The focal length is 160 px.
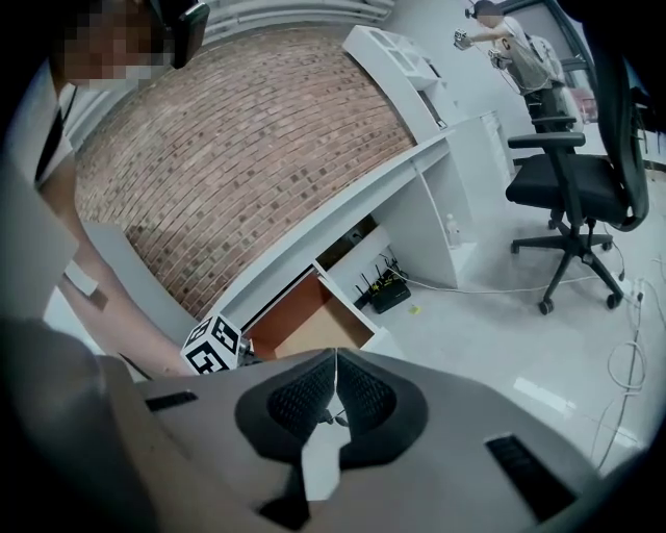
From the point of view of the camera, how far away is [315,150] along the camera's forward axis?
34.57 inches

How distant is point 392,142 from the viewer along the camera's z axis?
3.567 feet

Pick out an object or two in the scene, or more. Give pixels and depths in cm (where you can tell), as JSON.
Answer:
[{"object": "brick wall", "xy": [261, 134], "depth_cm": 73.2}, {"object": "office chair", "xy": [566, 187]}]

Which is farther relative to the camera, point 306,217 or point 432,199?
point 306,217

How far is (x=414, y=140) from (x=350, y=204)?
148.4cm

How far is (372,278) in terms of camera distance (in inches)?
43.72

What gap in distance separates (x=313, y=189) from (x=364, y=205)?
1.970 ft

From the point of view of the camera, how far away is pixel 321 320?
486 millimetres

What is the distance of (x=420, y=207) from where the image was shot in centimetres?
62.4

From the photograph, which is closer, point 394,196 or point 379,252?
point 394,196

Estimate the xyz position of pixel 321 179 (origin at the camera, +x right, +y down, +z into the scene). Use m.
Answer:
(-0.091, -0.573, 0.930)

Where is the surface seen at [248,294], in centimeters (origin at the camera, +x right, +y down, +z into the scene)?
(-22.2, 6.5, 36.9)

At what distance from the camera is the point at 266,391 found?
0.052 m

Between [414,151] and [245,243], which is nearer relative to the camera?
[414,151]

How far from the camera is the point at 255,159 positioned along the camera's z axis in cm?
75.5

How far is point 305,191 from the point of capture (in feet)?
2.973

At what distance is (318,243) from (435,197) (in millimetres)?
841

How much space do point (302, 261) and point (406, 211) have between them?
0.595 metres
